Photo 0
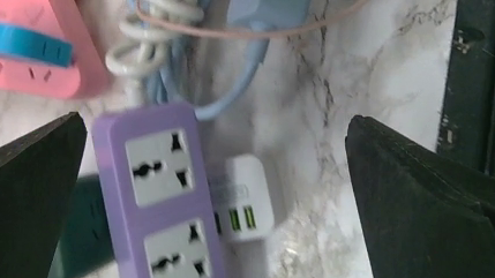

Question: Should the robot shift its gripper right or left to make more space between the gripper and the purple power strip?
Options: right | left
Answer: right

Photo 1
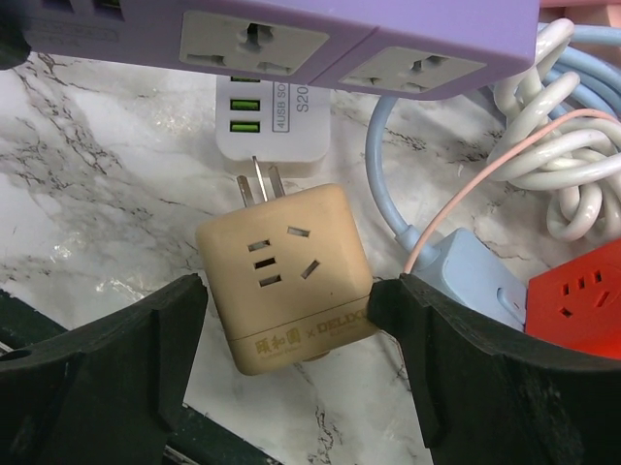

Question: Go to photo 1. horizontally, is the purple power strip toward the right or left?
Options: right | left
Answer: right

